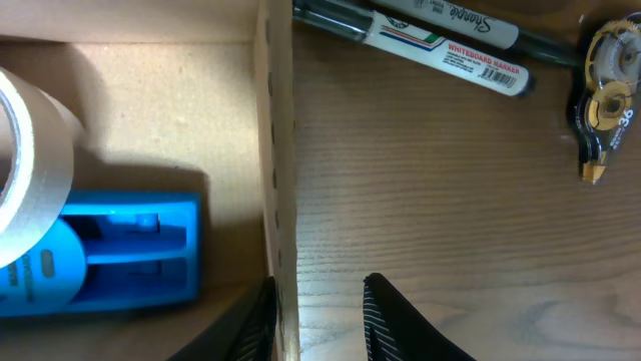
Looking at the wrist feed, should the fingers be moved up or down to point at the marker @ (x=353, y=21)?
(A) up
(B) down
A
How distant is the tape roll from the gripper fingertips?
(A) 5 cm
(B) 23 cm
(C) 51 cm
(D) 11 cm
D
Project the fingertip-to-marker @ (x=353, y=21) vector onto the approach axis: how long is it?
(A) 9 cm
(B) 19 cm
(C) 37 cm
A
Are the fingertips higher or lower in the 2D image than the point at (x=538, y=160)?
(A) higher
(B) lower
B
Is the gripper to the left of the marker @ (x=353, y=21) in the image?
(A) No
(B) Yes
B
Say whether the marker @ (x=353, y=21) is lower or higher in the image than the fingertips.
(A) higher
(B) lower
A
